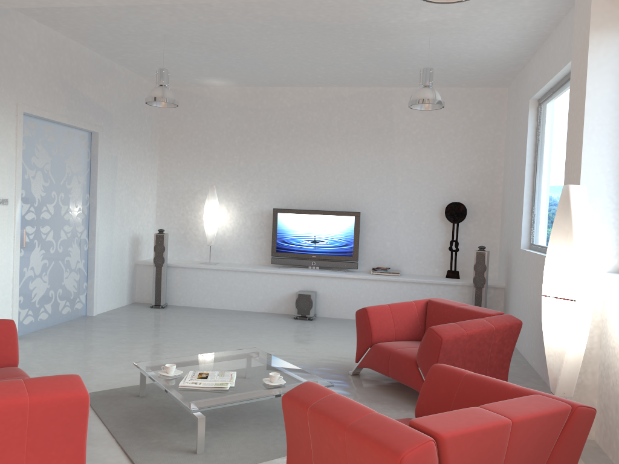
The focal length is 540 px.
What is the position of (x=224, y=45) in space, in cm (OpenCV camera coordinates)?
(-103, -226, 649)

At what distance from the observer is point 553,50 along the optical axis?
5474 mm

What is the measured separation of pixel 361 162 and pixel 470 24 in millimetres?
3192

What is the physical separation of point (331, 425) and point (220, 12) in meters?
4.47

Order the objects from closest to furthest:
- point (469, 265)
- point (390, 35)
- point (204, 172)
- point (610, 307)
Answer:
1. point (610, 307)
2. point (390, 35)
3. point (469, 265)
4. point (204, 172)

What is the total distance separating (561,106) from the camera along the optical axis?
5551 millimetres

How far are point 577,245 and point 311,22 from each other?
11.7ft

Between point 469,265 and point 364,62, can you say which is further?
point 469,265

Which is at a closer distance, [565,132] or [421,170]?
[565,132]

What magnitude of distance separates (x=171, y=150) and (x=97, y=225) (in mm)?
2146

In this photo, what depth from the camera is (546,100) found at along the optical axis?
20.2ft

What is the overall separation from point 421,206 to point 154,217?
14.3 ft

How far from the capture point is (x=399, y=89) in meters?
8.20

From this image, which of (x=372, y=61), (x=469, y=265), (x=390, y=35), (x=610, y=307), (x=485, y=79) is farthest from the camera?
(x=469, y=265)

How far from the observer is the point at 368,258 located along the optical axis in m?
8.35

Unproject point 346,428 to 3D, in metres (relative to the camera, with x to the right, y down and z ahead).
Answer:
(0.15, 0.79, 2.17)

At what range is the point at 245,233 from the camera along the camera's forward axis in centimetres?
869

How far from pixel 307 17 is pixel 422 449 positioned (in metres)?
4.62

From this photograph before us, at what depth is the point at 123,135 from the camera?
7797 millimetres

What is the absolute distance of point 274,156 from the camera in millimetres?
8569

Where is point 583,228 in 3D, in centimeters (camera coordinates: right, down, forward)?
(173, -2, 339)

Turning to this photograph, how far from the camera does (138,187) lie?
832cm

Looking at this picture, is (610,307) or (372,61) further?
(372,61)
